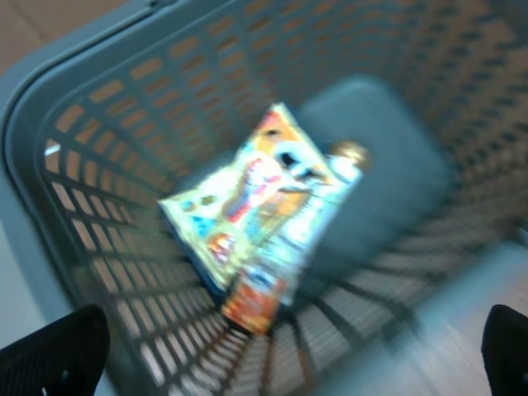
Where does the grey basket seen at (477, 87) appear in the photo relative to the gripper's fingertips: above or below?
Above.
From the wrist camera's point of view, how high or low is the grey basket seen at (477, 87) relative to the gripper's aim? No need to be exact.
Up by 13 millimetres.
